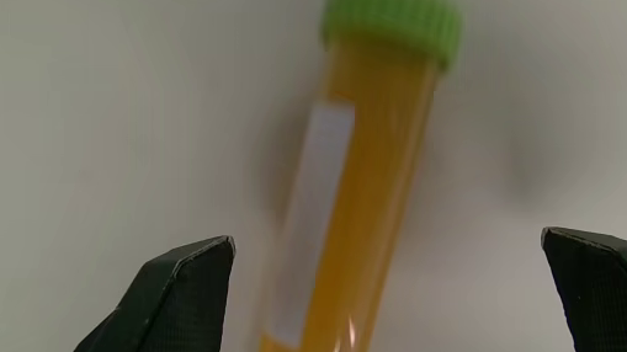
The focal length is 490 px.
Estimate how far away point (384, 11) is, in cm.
10.9
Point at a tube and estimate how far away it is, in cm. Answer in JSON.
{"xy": [356, 216], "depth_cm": 11.6}
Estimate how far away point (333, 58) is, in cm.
11.7
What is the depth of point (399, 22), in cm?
10.9
